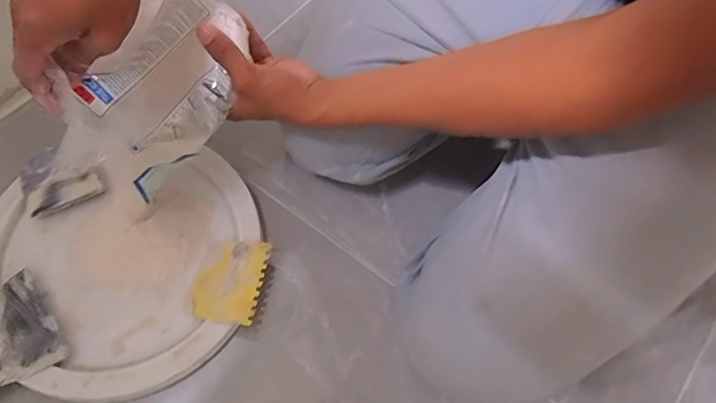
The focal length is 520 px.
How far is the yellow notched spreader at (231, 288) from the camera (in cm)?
51.9
